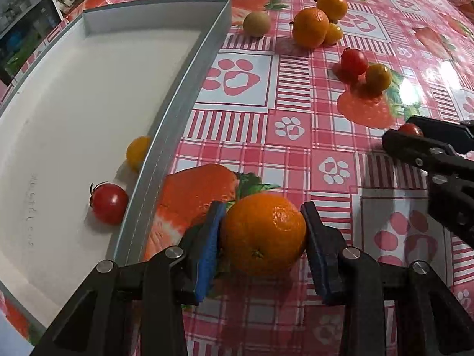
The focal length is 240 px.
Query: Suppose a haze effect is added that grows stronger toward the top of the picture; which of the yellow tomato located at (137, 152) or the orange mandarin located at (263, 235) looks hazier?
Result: the yellow tomato
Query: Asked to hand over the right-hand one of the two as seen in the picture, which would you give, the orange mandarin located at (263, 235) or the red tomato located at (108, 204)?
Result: the orange mandarin
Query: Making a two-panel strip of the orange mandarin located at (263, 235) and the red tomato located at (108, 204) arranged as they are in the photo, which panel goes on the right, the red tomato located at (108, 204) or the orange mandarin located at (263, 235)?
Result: the orange mandarin
